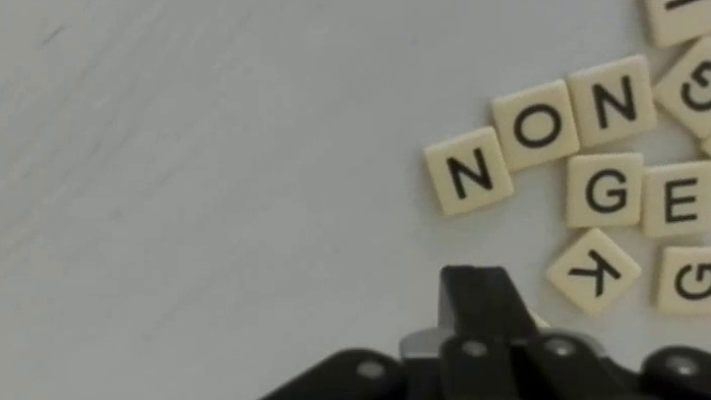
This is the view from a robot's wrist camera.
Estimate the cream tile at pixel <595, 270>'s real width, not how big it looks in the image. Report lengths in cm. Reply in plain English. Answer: To grasp the cream tile at pixel <595, 270>, the gripper must open about 1.9cm.
